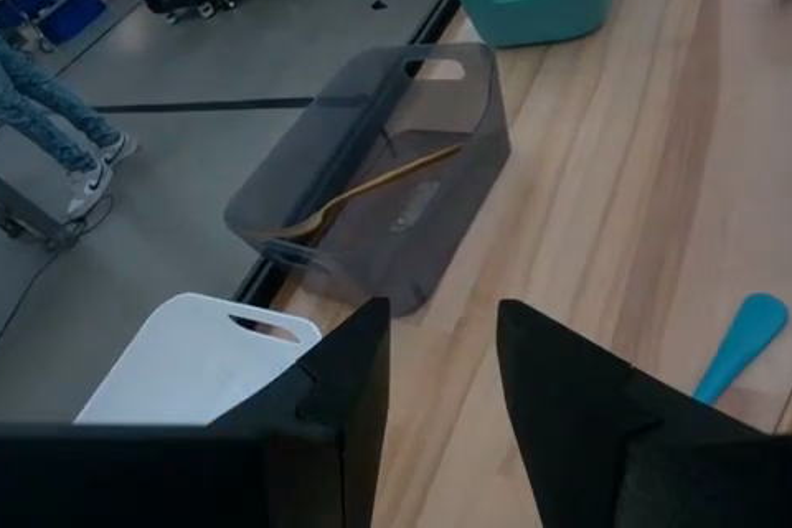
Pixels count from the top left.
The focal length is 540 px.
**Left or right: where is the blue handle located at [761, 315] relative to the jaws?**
Right.

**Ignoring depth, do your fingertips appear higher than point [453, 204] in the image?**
No.

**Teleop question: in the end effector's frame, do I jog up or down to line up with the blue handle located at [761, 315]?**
Down.

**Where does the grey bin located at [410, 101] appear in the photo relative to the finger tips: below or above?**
Above.

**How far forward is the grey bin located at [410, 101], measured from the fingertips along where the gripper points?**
38.6 cm.

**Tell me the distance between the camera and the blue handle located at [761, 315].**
26.5 cm.

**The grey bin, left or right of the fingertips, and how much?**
Left: 0.7 cm.

